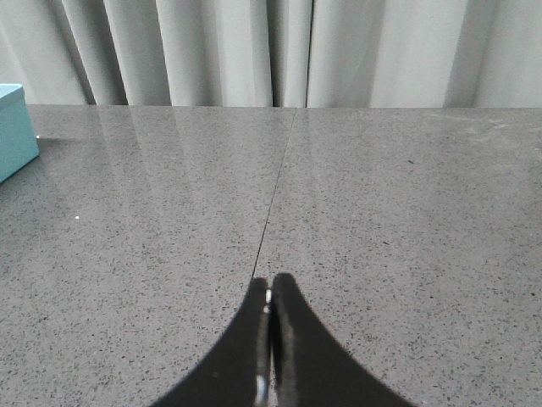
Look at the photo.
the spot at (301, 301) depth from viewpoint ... 9.6 cm.
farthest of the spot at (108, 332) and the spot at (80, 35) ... The spot at (80, 35).
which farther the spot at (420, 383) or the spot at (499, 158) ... The spot at (499, 158).
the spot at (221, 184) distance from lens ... 51.9 cm.
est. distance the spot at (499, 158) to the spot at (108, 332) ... 49.6 cm.
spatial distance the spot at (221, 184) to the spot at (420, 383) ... 31.6 cm.
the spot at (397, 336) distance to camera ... 31.9 cm.
